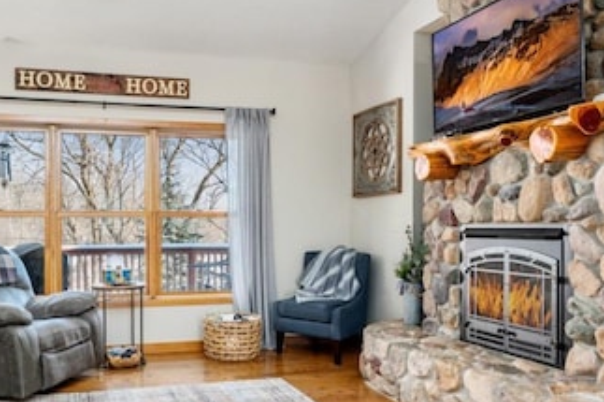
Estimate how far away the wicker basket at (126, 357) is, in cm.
474.2
